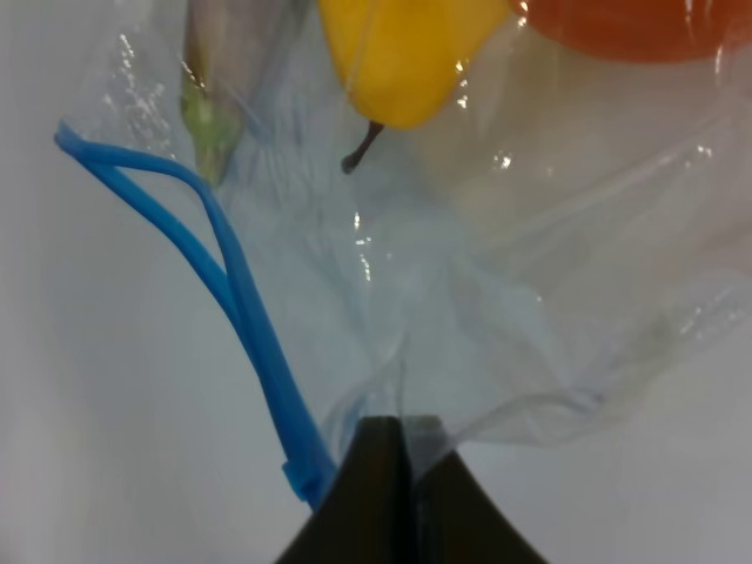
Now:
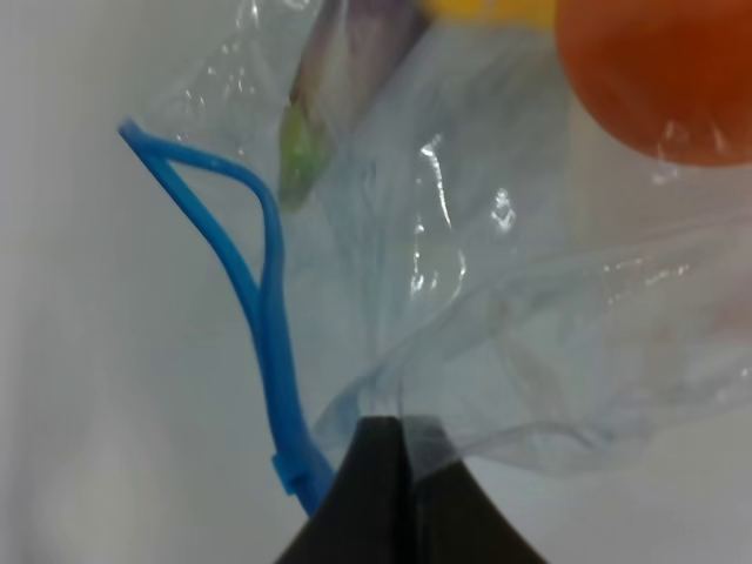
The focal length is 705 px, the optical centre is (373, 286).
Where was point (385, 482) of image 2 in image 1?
on the gripper
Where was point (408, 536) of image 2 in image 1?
on the gripper
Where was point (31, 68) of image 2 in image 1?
out of view
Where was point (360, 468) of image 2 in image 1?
on the gripper
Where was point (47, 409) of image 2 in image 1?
out of view
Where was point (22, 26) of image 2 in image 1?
out of view
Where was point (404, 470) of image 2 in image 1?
on the gripper
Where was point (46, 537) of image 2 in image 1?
out of view
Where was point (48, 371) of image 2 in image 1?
out of view
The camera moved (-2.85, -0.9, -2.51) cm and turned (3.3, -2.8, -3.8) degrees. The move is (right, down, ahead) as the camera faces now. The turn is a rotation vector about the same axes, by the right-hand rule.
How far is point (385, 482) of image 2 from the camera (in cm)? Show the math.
Match in image 1: it moves with the camera, so can't triangulate
Depth ≈ 9.3 cm
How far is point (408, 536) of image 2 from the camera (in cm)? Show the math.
Match in image 1: it moves with the camera, so can't triangulate
Depth ≈ 10.1 cm
